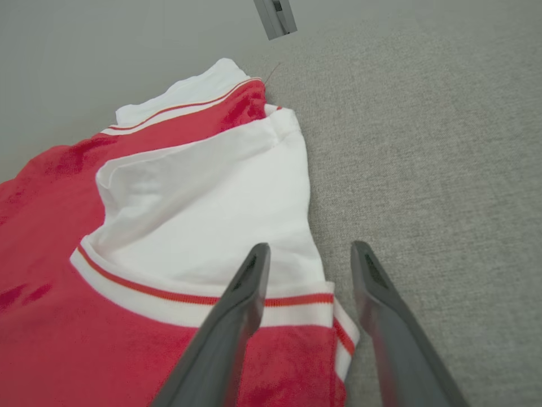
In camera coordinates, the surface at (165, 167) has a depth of 17 centimeters.
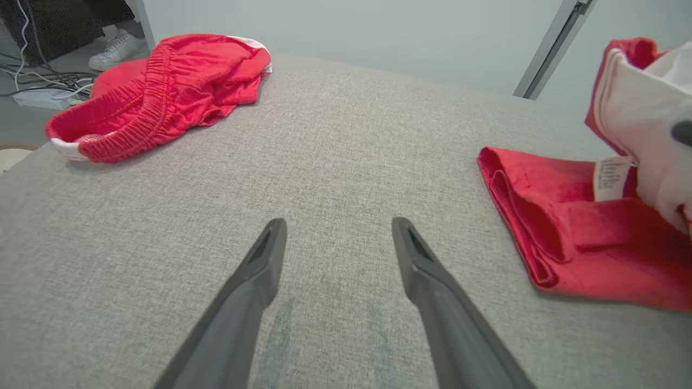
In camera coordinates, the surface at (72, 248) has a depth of 15 centimeters.
